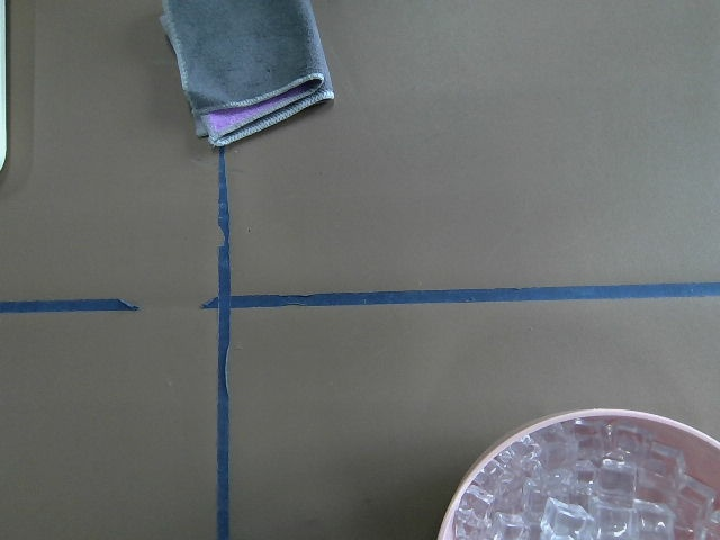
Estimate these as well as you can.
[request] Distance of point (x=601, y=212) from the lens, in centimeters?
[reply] 39.3
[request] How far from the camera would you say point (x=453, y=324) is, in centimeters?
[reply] 40.0
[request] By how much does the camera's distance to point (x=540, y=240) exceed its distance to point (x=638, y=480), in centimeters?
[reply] 6.8
